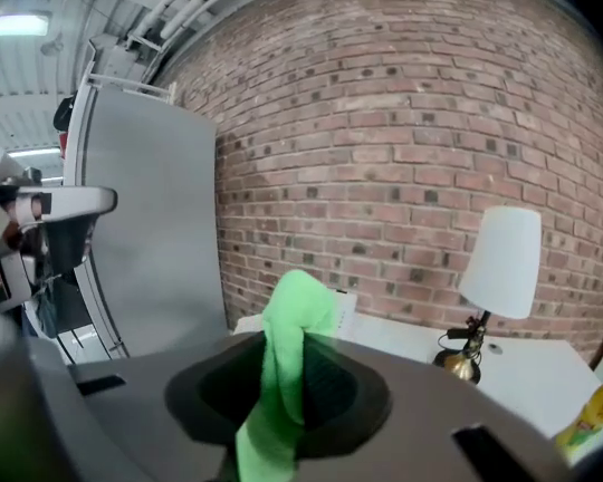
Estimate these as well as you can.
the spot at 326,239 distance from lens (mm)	569
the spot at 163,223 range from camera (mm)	478
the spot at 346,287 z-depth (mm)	565
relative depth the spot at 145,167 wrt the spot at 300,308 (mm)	292
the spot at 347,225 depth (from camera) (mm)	533
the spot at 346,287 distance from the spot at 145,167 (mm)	785
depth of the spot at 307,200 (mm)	574
